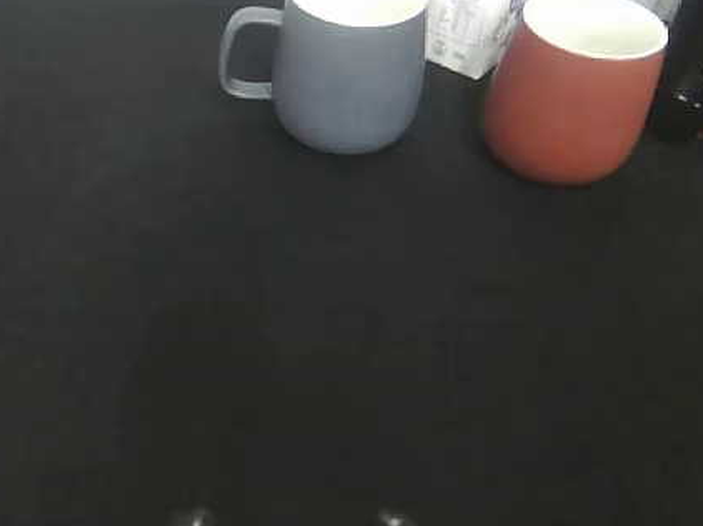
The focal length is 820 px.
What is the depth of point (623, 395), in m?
0.373
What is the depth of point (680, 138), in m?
0.516
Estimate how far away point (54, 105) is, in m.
0.503
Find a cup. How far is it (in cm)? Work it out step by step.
Location: (568, 97)
Edge pixels: (502, 63), (646, 111)
Apparent span = √((646 - 502)² + (111 - 63)²) = 152 px
Actual span ≈ 8.3 cm
Distance = focal length × actual span / apparent span = 820 × 8.3 / 152 = 44.8 cm
